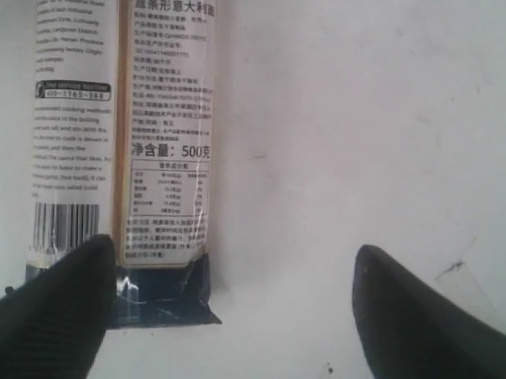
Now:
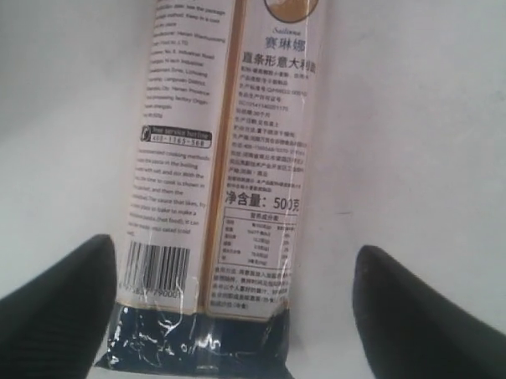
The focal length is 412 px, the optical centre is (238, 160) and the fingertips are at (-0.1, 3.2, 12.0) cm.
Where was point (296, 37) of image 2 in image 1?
out of view
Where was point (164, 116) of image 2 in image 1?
[56, 69]
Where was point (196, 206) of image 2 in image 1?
[101, 161]
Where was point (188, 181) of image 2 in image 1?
[89, 136]
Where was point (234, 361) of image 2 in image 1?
[155, 308]
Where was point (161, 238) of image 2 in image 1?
[67, 197]
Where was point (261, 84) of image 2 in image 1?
[158, 30]
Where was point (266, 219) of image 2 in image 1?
[176, 168]
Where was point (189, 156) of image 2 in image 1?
[88, 109]
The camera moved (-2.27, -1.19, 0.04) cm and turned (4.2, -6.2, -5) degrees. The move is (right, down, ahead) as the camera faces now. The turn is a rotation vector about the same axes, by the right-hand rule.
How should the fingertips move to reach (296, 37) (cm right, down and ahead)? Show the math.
Same point in image 1: out of view, so can't triangulate
Estimated depth ≈ 20.3 cm
Right of the camera = (x − centre x) × depth / focal length = (296 − 238) × 20.3 / 412 = 2.9 cm
Down from the camera = (y − centre y) × depth / focal length = (37 − 160) × 20.3 / 412 = -6.1 cm
Offset = (right, down, depth) − fingertips = (2.9, -6.1, 20.3) − (-0.1, 3.2, 12.0) = (3.0, -9.3, 8.3) cm
If I closed now, would that point be between the fingertips? no
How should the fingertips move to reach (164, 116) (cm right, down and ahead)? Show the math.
Same point in image 1: (56, 69)
Lens distortion: small
Corrected for the turn = (56, 69) rotated by (-4.2, 6.2, 5) degrees = (116, 90)
Shift in x = 116 − 164 = -48 px
Pixels from centre = 116 − 238 = -122 px
Depth = (focal length × move right − pixels from centre × move ahead) / shift = (412 × (-2.27) − (-122) × 0.04) / (-48) = (-935.24 − (-4.88)) / (-48) = -930.36 / (-48) = 19.4 cm
Right of the camera = (x − centre x) × depth / focal length = (164 − 238) × 19.4 / 412 = -3.5 cm
Down from the camera = (y − centre y) × depth / focal length = (116 − 160) × 19.4 / 412 = -2.1 cm
Offset = (right, down, depth) − fingertips = (-3.5, -2.1, 19.4) − (-0.1, 3.2, 12.0) = (-3.4, -5.3, 7.4) cm
If I closed now, would that point be between the fingertips? no
